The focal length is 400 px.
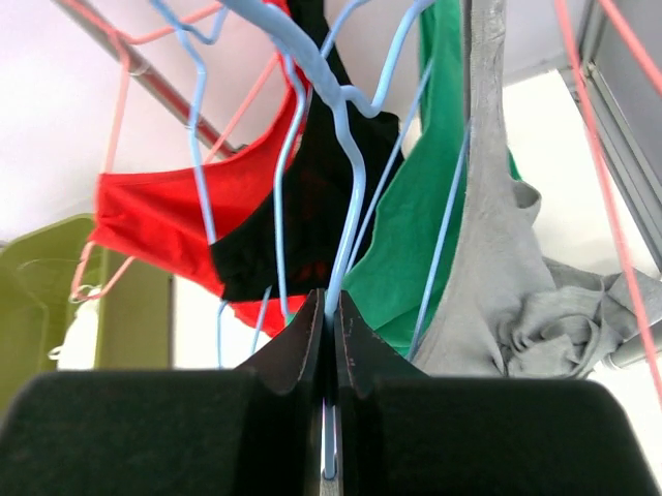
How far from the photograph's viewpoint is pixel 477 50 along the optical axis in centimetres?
18.8

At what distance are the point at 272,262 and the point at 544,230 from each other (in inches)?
15.65

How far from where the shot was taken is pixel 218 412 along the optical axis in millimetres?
32

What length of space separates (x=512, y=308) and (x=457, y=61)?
253mm

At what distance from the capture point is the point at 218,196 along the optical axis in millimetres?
414

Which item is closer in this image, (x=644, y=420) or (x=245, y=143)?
(x=644, y=420)

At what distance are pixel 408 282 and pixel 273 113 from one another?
1.381 feet

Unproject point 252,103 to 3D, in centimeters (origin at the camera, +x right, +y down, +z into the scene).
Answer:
(-12.4, -23.4, 62.8)

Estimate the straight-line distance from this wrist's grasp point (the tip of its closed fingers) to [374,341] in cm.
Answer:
5.5

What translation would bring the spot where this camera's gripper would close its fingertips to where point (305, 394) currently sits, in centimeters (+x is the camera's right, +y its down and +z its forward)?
(-0.3, 0.4, -8.7)

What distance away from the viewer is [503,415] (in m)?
0.031

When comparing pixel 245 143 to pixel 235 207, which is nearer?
pixel 235 207

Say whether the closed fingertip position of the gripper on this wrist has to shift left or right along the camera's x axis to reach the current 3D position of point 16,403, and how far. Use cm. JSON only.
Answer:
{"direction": "left", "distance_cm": 2.4}

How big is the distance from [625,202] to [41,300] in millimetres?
952

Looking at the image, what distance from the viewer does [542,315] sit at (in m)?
0.423

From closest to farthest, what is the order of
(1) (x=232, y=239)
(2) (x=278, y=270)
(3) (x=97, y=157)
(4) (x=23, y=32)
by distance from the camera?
(1) (x=232, y=239) < (2) (x=278, y=270) < (4) (x=23, y=32) < (3) (x=97, y=157)

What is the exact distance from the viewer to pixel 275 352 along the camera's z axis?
0.089 meters

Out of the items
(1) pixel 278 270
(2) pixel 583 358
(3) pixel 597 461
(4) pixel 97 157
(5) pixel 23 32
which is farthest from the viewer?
(4) pixel 97 157

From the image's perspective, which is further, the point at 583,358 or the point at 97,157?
the point at 97,157

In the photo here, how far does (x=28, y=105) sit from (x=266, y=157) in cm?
40.3

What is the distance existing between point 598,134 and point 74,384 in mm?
684

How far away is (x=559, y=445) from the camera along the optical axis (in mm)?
30

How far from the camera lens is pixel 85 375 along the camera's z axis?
0.034 m

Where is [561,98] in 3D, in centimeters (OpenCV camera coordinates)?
(33.8, -22.9, 59.0)

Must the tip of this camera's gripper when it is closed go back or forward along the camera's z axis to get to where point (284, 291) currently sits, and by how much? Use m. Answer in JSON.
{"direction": "forward", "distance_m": 0.185}

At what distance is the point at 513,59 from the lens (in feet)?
2.012

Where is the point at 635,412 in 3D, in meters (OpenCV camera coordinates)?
(0.330, 0.174, 0.435)
